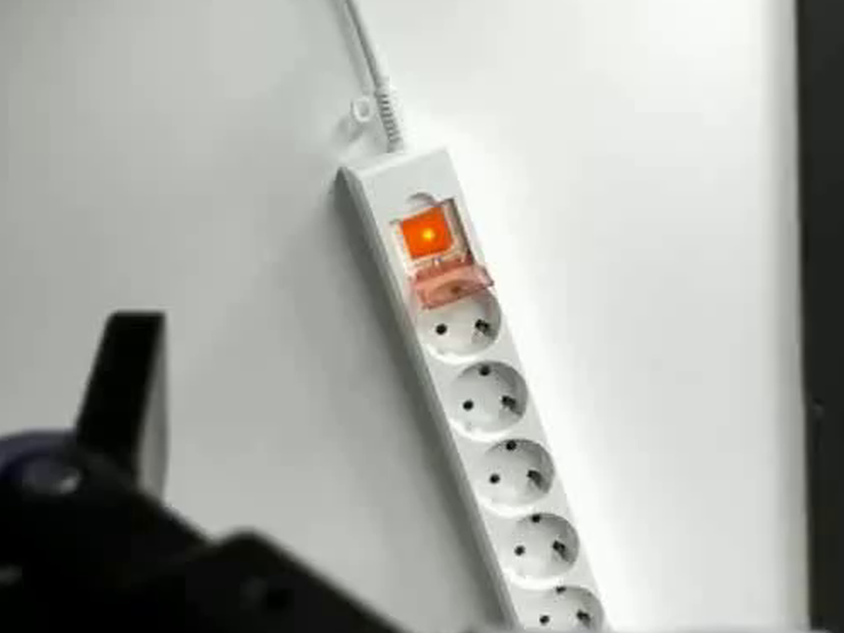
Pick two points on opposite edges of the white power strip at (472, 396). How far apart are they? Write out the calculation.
Actual size ≈ 5.2 cm
Opposite edges: (430, 412), (524, 378)
Size in pixels = √((524 − 430)² + (412 − 378)²) = 100 px
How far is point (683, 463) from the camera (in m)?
0.660
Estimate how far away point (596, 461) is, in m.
0.654
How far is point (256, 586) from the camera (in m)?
0.093
